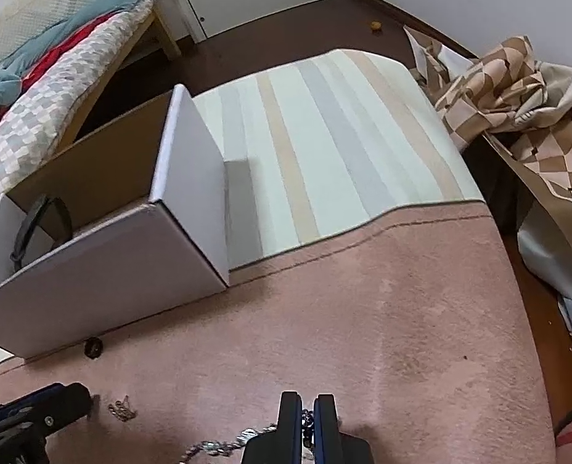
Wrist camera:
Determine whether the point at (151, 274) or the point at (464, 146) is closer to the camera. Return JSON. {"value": "point at (151, 274)"}
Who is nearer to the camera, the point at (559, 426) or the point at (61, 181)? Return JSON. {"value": "point at (61, 181)"}
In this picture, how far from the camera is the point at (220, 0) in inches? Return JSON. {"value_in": 76.2}
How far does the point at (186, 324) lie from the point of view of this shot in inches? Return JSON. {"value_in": 7.6}
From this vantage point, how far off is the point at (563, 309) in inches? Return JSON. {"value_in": 19.6}
